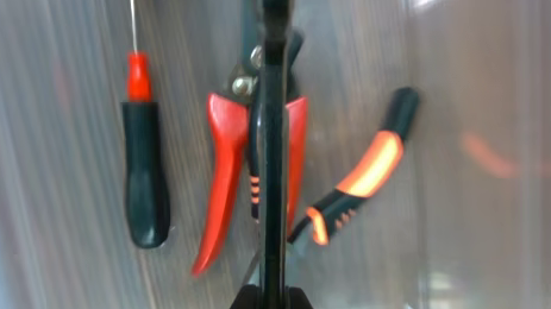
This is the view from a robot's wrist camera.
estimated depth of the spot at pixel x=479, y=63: 21 centimeters.
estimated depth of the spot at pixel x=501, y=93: 21 centimeters.
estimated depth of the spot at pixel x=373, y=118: 21 centimeters.
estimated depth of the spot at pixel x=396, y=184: 22 centimeters.
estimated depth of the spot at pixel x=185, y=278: 22 centimeters.
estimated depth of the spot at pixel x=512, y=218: 22 centimeters.
